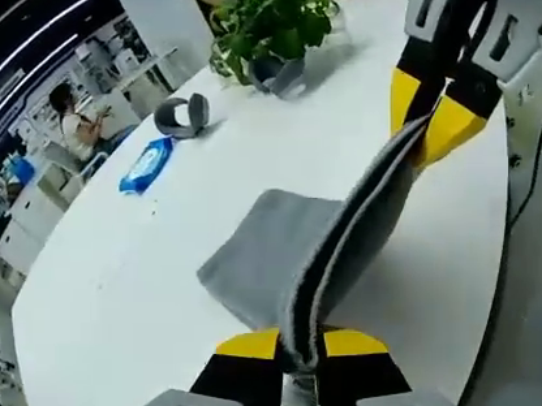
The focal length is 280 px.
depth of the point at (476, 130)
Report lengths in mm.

The point at (476, 130) sits about 109 mm away.

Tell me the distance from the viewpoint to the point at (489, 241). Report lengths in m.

The point at (489, 241) sits about 0.244 m away.

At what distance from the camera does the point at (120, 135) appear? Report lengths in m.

1.924 m or so.

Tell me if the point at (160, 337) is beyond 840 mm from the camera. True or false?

False.

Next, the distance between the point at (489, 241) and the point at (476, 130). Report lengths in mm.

Just about 216 mm.

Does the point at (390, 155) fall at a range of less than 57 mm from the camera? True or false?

False.

